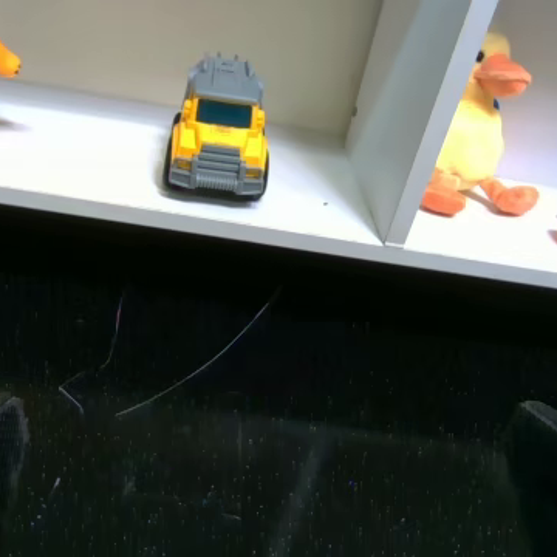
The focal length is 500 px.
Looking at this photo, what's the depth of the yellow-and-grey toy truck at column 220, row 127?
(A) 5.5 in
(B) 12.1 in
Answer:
(B)
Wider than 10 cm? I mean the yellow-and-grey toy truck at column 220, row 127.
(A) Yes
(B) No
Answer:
(B)
